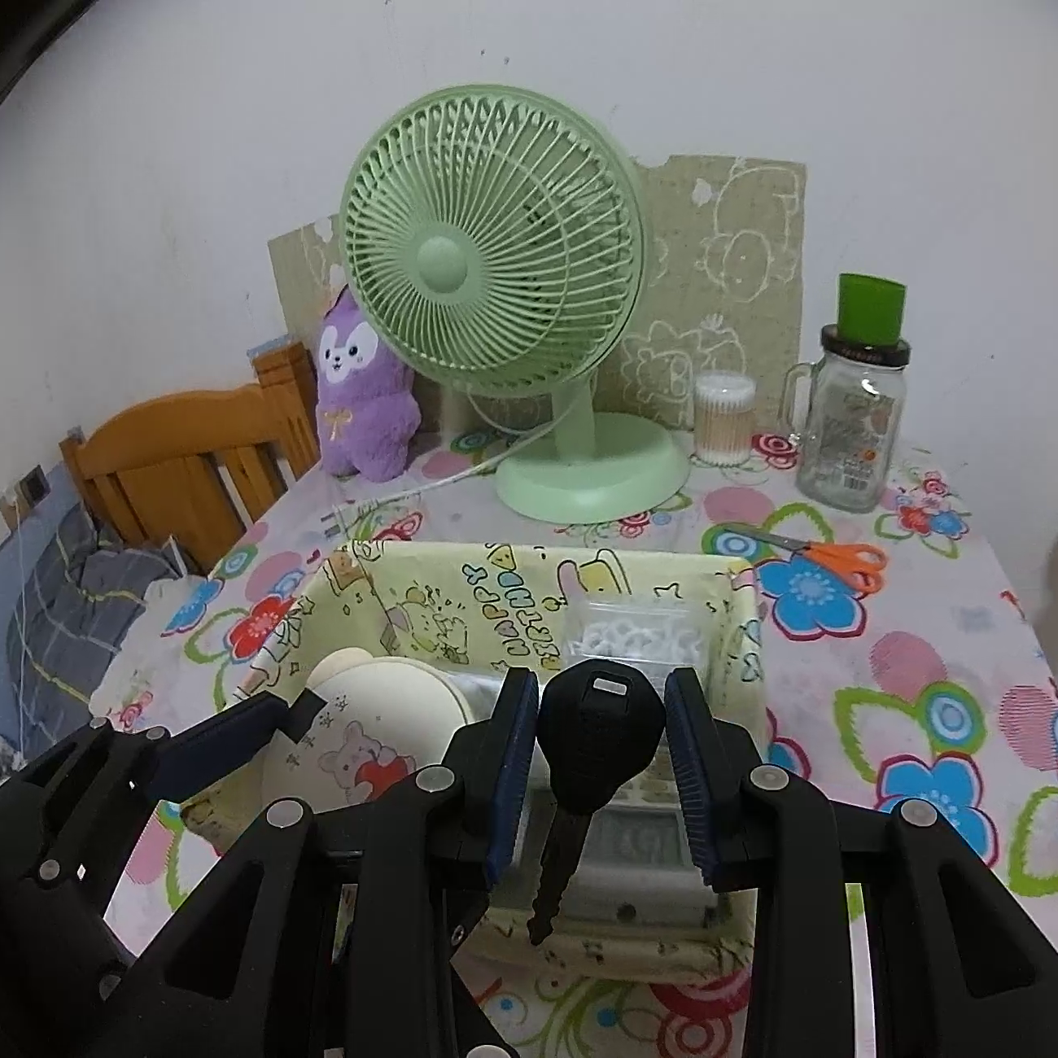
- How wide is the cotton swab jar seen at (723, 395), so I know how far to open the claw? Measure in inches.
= 2.1
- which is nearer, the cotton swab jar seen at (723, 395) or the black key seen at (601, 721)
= black key
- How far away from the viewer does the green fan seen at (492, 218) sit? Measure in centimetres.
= 21.7
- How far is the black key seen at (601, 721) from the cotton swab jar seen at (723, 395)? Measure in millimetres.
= 352
